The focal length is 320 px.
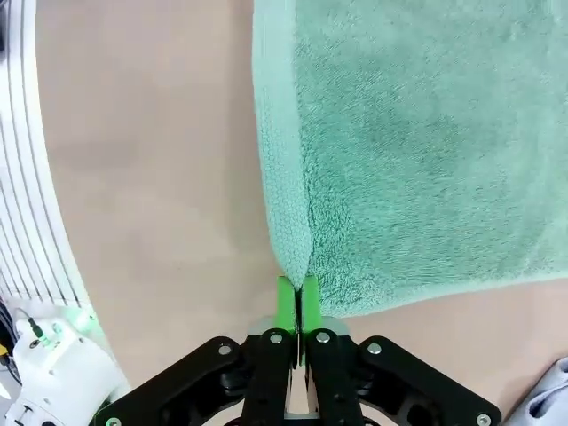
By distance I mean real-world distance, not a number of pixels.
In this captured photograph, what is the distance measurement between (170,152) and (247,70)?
0.195ft

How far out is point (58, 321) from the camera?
1.274 ft

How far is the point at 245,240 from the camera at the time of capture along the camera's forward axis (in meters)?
0.183

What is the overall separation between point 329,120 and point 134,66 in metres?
0.107

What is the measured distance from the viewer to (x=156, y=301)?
0.205m

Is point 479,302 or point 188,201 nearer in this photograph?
point 188,201

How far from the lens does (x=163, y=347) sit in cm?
22.4

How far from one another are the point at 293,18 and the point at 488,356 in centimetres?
28.8

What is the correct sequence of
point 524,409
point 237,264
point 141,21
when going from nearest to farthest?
point 141,21, point 237,264, point 524,409

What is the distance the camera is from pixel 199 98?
151 mm

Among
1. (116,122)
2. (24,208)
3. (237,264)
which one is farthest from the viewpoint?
(24,208)

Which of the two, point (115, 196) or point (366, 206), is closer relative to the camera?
point (366, 206)

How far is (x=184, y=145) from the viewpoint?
0.162 m

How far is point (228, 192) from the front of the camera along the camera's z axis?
0.563ft

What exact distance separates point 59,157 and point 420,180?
0.210 m

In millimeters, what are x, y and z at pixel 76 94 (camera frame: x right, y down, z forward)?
(-123, -74, 150)

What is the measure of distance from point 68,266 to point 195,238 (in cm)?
31.2

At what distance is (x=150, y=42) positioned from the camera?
0.455ft

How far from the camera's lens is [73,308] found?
0.390m

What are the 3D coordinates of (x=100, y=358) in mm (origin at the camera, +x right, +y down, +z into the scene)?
(-285, 213, 404)

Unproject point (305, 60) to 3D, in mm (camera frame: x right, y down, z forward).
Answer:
(9, -70, 129)

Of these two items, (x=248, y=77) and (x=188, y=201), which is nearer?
(x=248, y=77)

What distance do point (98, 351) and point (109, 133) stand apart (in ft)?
1.303
